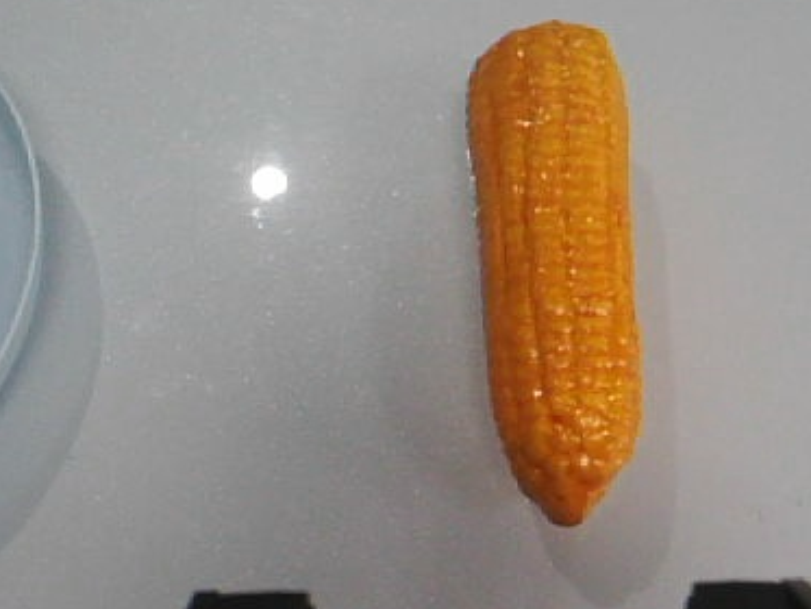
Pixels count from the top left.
Give the pixel coordinates of the corn.
[555, 264]

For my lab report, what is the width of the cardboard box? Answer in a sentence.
I can't see the cardboard box here.

